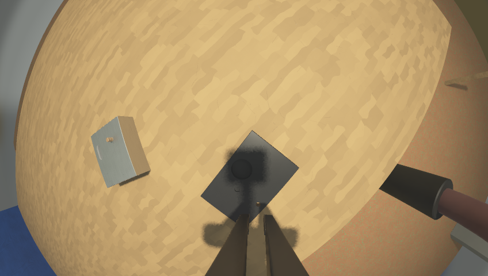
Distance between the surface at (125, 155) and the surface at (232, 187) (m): 0.150 meters
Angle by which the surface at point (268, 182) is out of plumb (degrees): 90 degrees
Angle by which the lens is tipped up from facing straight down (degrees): 6 degrees
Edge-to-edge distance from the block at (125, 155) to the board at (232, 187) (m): 0.086 meters
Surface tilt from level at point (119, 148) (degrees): 0 degrees
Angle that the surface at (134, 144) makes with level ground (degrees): 90 degrees
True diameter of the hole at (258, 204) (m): 0.006 meters
